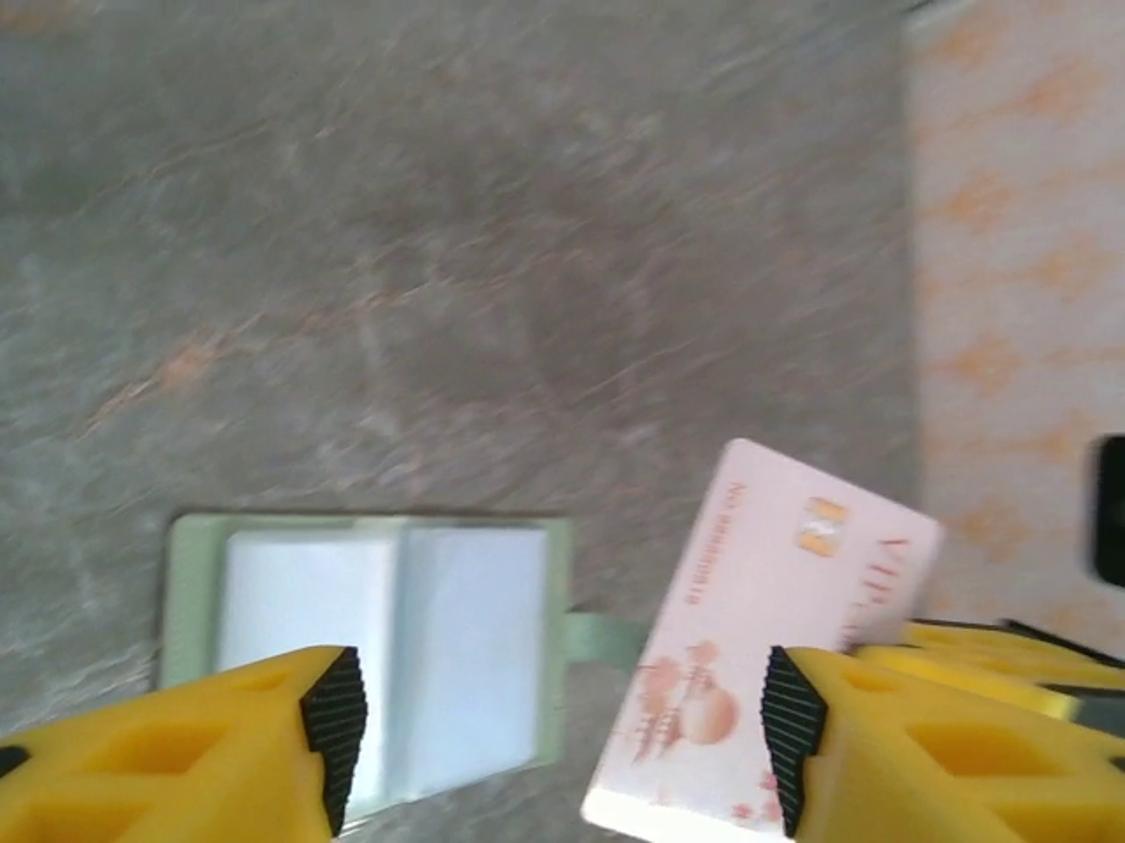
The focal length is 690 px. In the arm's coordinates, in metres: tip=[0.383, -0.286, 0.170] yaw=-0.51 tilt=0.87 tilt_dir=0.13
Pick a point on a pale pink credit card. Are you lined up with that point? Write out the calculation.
Pale pink credit card: pixel (756, 631)
Going straight down, the gripper lands at: (210, 549)
Error right in the picture ≈ 0.064 m
Error up in the picture ≈ -0.009 m
Picture right, in the arm's axes = (cos(yaw), sin(yaw)) = (cos(-0.51), sin(-0.51)) = (0.873, -0.488)
Picture up, in the arm's axes = (-sin(yaw), cos(yaw)) = (0.488, 0.873)
Move = error right × picture right + error up × picture up = 0.064 × (0.873, -0.488) + (-0.009) × (0.488, 0.873) = (0.051, -0.039) m
Target = tip + move = (0.383, -0.286) + (0.051, -0.039) = (0.434, -0.325) m
Distance to move = √(0.051² + (-0.039)²) = 0.064 m
Lined up (within 0.02 m)? 0.064 ≥ 0.02, so no
